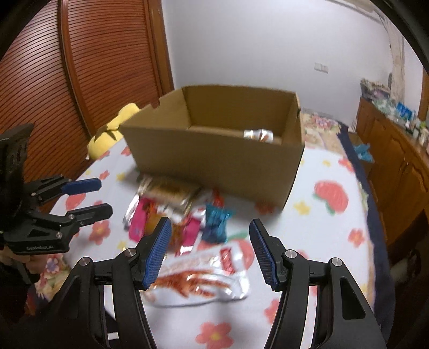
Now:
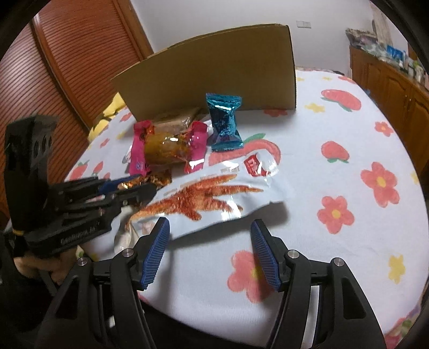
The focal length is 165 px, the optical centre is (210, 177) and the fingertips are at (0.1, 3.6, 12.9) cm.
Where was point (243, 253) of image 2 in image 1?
[209, 323]
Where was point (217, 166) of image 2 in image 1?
[202, 254]
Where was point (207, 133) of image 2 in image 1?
[200, 226]
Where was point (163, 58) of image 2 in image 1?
[174, 135]
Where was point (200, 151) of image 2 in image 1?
[191, 239]
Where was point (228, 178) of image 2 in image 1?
[209, 272]
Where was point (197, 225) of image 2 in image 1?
[182, 302]
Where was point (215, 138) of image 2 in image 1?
[206, 231]
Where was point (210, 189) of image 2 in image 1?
[195, 280]
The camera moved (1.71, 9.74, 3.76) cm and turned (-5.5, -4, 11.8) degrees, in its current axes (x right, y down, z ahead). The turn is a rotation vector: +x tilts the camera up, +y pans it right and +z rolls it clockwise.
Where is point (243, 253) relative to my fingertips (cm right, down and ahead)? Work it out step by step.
In image 1: (209, 323)
Lens distortion: too large to triangulate
Estimated depth ≈ 11.5 cm
Right of the camera ≈ 2.5 cm
Down from the camera ≈ 5.8 cm
From the fingertips = (right, down, depth) − fingertips = (2.5, 5.8, 11.5) − (0.1, 3.6, 12.9) = (2.4, 2.2, -1.4) cm
If I closed now, would that point be between the fingertips? maybe
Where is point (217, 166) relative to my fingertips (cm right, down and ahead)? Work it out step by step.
In image 1: (202, 254)
Lens distortion: too large to triangulate
Estimated depth ≈ 16.0 cm
Right of the camera = (x − centre x) × depth ÷ focal length = (217 − 210) × 16.0 ÷ 165 = 0.7 cm
Down from the camera = (y − centre y) × depth ÷ focal length = (166 − 177) × 16.0 ÷ 165 = -1.1 cm
From the fingertips = (right, down, depth) − fingertips = (0.7, -1.1, 16.0) − (0.1, 3.6, 12.9) = (0.6, -4.7, 3.1) cm
If I closed now, would that point be between the fingertips? no
